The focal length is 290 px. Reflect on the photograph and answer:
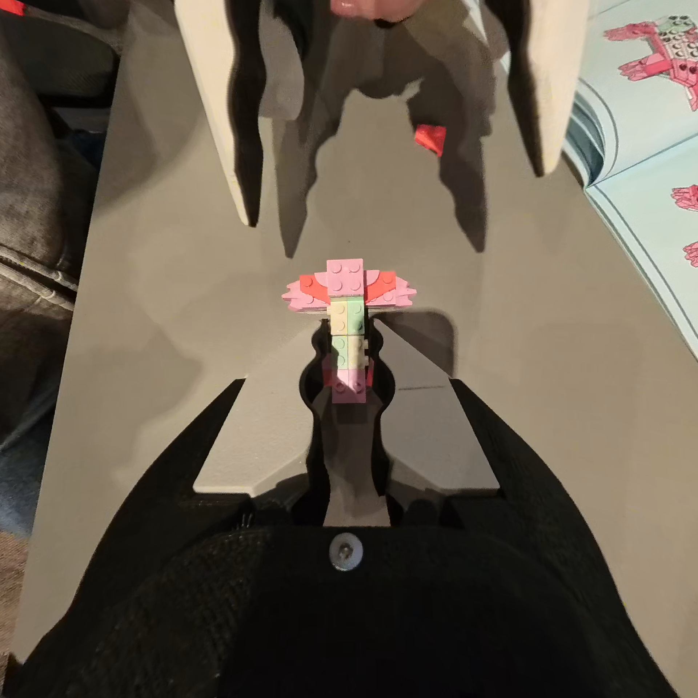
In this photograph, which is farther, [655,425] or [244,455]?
[655,425]

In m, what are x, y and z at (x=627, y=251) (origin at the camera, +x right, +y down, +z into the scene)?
(0.145, -0.051, 0.152)

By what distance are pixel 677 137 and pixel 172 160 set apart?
268 mm

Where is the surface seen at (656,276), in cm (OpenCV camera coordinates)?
(15.6, -3.7, 14.9)

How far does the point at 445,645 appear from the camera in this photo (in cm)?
4.1

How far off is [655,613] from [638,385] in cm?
10.4

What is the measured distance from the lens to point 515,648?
0.040 m

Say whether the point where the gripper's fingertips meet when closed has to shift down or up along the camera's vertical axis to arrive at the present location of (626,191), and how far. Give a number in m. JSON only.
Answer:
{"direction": "up", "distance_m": 0.069}

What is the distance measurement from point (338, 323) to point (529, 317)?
100 mm

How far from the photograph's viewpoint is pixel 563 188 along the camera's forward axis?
0.516 feet

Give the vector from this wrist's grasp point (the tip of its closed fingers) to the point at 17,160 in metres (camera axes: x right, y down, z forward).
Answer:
(-0.181, -0.090, 0.007)

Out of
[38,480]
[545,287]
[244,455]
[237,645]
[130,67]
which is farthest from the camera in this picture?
[38,480]

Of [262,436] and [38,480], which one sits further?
[38,480]

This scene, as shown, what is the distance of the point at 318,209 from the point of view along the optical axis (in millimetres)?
165

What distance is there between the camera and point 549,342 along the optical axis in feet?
0.493

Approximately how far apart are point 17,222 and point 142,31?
5.58 inches

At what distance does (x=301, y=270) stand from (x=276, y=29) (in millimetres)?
93

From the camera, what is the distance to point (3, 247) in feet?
0.498

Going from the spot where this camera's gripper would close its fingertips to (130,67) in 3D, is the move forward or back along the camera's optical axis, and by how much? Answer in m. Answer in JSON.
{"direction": "forward", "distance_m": 0.028}

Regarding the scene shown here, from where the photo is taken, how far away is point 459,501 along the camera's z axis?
0.062 metres

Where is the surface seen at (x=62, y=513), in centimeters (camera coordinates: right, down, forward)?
(-15.3, 8.8, 15.7)

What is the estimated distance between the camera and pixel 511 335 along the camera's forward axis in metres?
0.152

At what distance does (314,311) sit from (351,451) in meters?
0.076

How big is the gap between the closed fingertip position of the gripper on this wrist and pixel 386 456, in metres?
0.092

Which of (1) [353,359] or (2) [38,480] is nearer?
(1) [353,359]

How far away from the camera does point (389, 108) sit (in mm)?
168

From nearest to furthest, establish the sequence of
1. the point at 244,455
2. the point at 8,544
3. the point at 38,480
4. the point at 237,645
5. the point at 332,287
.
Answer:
the point at 237,645 → the point at 244,455 → the point at 332,287 → the point at 38,480 → the point at 8,544
